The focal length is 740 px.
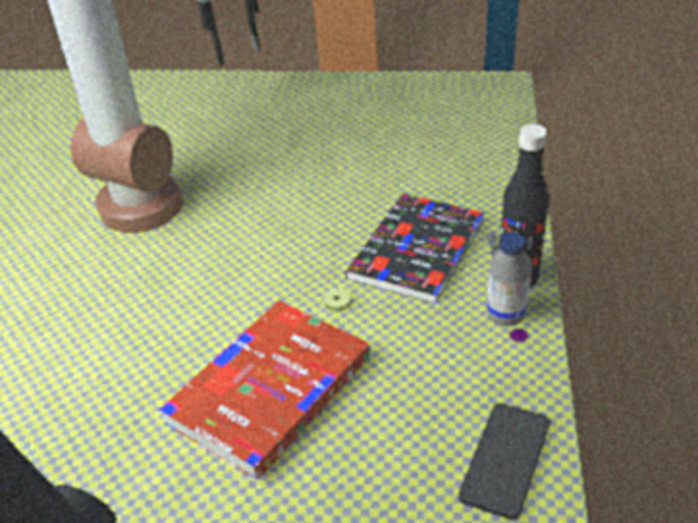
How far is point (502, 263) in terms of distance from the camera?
900 millimetres

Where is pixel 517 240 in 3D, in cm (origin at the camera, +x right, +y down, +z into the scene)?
(20.7, -2.5, 89.3)

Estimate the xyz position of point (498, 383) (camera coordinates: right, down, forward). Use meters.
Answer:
(0.183, 0.149, 0.883)

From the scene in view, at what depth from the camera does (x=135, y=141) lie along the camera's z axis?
1089mm

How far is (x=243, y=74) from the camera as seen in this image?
1.554m

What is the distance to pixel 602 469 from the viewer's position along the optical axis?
69.40 inches

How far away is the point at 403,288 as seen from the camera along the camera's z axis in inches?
39.77

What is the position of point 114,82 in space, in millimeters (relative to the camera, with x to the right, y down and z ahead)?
(-317, -242, 1054)

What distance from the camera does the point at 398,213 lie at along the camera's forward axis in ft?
3.720

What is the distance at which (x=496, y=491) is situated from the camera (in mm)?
761

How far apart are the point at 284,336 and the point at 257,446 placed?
168 millimetres

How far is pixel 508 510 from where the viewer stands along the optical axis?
0.742 m

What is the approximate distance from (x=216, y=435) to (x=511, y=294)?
395mm

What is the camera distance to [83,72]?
1.037m
